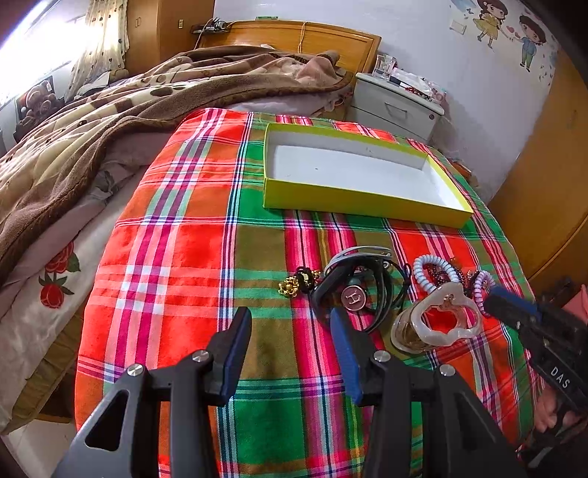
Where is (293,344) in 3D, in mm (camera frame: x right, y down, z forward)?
(0, 70, 140)

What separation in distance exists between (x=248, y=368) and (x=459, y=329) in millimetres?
153

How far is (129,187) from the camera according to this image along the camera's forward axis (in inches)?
14.32

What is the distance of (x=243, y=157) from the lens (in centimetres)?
27.5

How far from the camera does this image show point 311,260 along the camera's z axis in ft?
0.620

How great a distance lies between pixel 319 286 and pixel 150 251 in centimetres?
14.0

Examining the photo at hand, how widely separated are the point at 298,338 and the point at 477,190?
5.090 ft

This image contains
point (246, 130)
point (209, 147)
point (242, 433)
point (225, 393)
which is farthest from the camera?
point (246, 130)

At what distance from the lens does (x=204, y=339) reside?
13.1 cm

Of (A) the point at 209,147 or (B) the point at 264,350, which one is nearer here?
(B) the point at 264,350

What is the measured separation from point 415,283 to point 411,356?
0.237 feet

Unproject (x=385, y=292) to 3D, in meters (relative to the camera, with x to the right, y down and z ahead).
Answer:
(0.066, 0.038, 0.152)

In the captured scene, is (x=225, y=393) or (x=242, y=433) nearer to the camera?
(x=225, y=393)

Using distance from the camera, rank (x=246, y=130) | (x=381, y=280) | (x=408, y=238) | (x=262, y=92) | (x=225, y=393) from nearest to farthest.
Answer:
(x=225, y=393) < (x=381, y=280) < (x=408, y=238) < (x=246, y=130) < (x=262, y=92)

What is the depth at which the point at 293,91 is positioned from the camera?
58.0 cm

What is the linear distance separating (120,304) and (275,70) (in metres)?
1.132

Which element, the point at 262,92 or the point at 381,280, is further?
the point at 262,92

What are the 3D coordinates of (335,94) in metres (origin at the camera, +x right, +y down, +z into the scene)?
(0.174, -0.603, 0.797)

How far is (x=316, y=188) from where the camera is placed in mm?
201

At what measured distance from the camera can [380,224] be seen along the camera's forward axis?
233 millimetres

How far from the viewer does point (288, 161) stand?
27.9cm

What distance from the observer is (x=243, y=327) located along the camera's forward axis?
0.100m

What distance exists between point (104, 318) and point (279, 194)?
0.185 m
